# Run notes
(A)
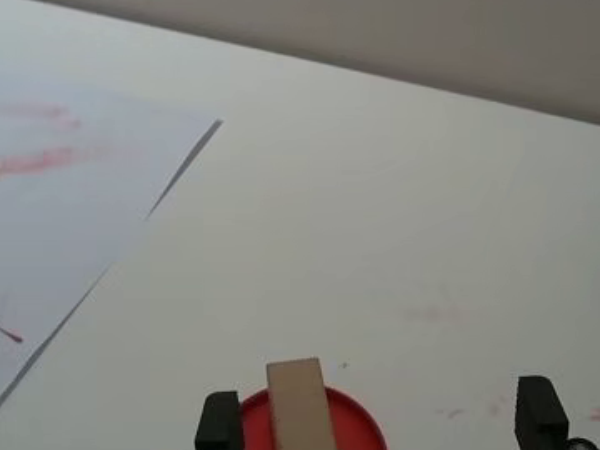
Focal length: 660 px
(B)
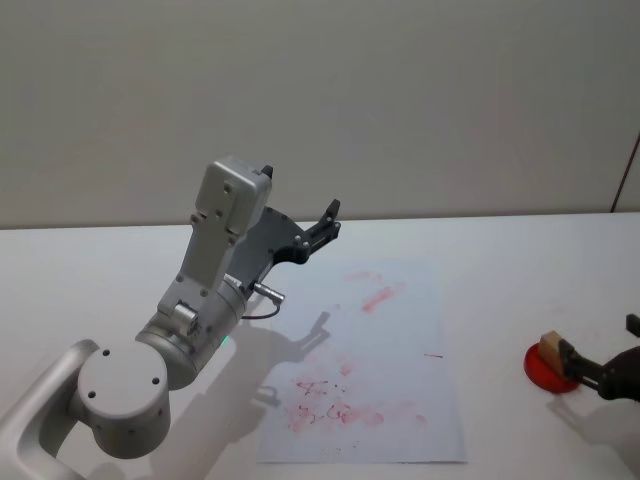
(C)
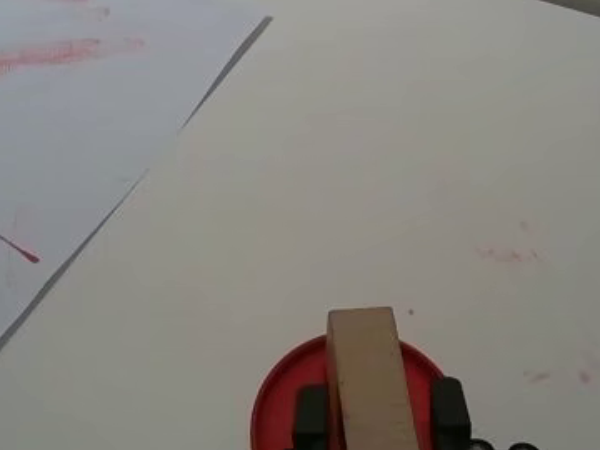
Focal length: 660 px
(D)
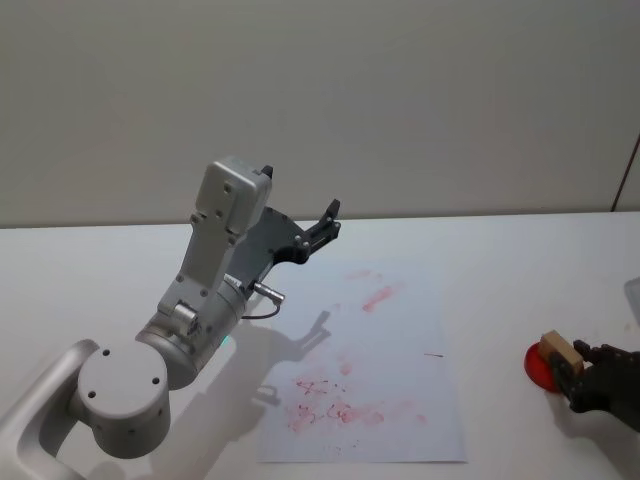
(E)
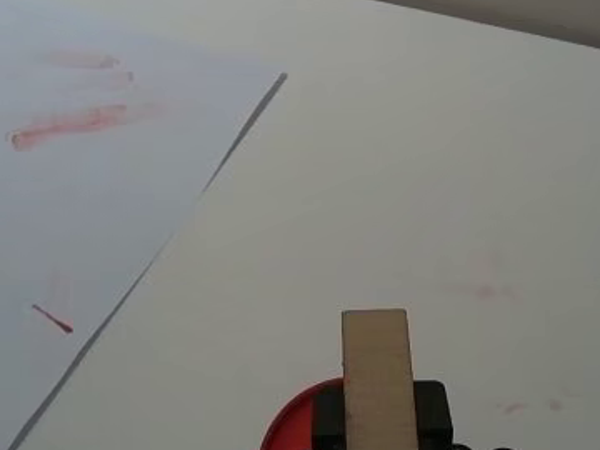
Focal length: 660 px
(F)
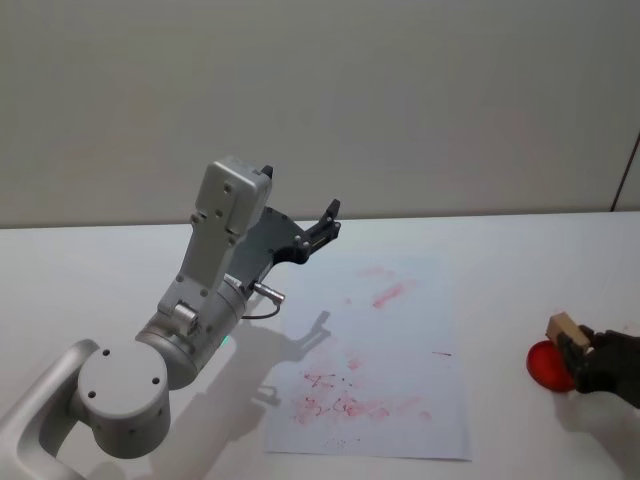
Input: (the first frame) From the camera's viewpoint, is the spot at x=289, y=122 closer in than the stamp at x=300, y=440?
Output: nope
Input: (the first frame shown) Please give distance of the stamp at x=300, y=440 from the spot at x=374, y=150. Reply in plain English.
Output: 21.3 centimetres
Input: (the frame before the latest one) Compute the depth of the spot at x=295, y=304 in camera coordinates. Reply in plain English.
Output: It's about 26.0 centimetres away.
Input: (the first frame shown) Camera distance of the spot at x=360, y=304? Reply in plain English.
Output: 29.7 centimetres or so.
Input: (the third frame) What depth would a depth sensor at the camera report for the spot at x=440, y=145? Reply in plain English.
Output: Somewhere near 28.8 centimetres.
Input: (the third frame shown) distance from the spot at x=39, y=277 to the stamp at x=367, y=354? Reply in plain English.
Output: Looks like 12.6 centimetres.
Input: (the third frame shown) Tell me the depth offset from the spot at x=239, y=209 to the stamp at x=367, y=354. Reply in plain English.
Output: That's about -8.9 centimetres.
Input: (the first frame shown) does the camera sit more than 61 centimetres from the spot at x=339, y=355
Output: nope
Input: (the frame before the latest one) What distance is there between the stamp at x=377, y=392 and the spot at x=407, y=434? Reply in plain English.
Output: Around 1.3 centimetres.
